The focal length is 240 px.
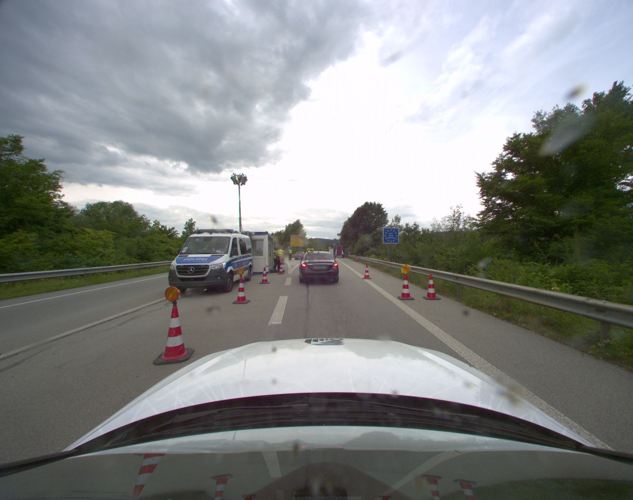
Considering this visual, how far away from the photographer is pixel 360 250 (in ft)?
114

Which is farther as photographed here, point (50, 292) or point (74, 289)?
point (74, 289)

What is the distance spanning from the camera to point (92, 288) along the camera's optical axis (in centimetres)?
1007

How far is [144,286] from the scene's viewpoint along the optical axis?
1051cm

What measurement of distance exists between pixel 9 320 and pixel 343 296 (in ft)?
26.6

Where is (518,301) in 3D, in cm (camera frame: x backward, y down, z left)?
(-575, 127, -480)

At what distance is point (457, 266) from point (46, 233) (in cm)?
2643

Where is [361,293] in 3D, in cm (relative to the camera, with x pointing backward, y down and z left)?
(-833, 155, -141)

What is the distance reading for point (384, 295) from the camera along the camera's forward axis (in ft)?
25.3

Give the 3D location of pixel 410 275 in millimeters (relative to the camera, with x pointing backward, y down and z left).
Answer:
(-11920, 1314, -4533)

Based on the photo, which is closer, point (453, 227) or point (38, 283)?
point (38, 283)

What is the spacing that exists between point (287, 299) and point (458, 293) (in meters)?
5.42

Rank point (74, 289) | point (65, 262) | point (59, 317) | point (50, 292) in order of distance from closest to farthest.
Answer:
point (59, 317)
point (50, 292)
point (74, 289)
point (65, 262)

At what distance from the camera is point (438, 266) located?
46.5 feet

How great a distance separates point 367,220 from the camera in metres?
50.7

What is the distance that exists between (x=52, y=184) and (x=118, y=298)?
19.7 meters

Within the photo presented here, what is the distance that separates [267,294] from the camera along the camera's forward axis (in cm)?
833

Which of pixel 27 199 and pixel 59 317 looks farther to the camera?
pixel 27 199

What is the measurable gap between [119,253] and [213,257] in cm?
1961

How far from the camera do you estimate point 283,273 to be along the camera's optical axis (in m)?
15.5

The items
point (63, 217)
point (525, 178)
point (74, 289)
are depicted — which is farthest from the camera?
point (63, 217)

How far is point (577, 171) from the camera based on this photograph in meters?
11.0

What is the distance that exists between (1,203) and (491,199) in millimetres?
30535
